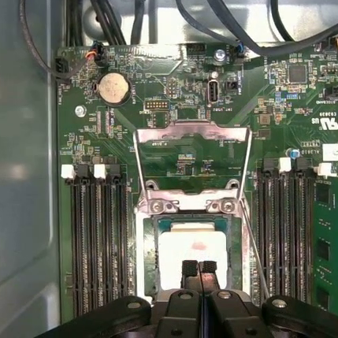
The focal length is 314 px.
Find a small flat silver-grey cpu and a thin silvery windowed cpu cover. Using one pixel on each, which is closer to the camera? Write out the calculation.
Small flat silver-grey cpu: at (190, 247), depth ≈ 20.0 cm
Thin silvery windowed cpu cover: at (190, 127), depth ≈ 15.9 cm
Comparison: 15.9 < 20.0
Closer: thin silvery windowed cpu cover
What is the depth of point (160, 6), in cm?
22.4
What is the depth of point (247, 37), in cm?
18.0
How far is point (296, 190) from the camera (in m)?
0.204
